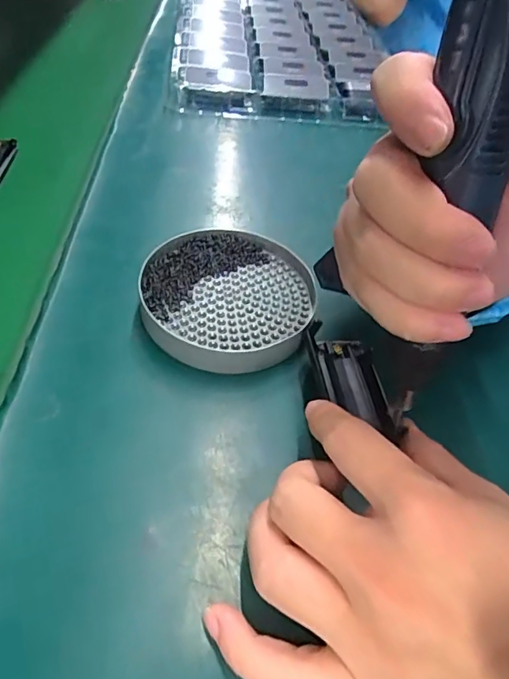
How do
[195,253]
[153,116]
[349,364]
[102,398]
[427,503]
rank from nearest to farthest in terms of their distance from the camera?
[427,503] → [102,398] → [349,364] → [195,253] → [153,116]

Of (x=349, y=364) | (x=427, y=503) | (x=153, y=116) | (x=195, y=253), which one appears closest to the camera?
(x=427, y=503)

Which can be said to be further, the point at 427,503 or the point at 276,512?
the point at 276,512

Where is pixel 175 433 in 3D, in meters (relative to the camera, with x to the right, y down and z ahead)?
(-0.043, 0.050, 0.272)

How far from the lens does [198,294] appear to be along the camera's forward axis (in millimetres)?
325

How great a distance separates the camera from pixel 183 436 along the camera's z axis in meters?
0.27

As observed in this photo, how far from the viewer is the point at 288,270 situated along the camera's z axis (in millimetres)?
351

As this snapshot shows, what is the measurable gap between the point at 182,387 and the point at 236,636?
0.425ft

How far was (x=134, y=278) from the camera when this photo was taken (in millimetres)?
340

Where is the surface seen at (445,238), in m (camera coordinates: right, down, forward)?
(0.068, -0.037, 0.179)

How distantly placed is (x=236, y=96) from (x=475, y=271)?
0.43 m

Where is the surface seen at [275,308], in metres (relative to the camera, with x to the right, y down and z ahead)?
(0.013, -0.021, 0.326)

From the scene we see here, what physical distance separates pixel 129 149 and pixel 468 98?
36.1 centimetres

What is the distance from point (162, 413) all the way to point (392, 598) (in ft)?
0.48

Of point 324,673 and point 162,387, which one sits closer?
point 324,673

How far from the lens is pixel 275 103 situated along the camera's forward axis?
0.54m

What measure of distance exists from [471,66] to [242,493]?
20.5 cm

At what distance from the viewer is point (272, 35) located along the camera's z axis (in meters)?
0.64

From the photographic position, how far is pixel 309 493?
21.2 cm

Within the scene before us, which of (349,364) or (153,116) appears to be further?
(153,116)

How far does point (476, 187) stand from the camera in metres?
0.18

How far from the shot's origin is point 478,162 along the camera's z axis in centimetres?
17.5

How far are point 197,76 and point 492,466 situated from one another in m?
0.47
